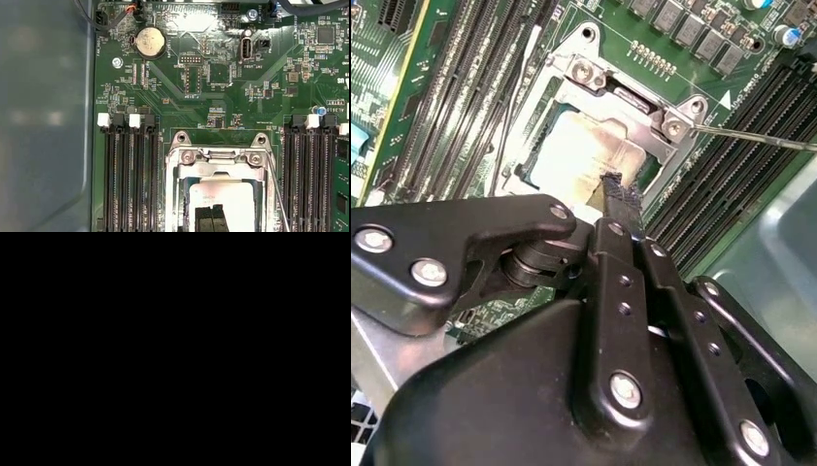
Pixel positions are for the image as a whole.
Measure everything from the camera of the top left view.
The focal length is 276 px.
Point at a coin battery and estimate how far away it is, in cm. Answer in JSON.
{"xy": [149, 43], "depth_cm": 18.8}
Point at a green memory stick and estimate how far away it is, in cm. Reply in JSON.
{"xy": [345, 194], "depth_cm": 17.0}
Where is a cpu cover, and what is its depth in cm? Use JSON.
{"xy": [180, 172], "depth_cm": 18.6}
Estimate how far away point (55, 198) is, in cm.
15.0
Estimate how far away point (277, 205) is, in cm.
18.9
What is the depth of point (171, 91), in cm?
19.3
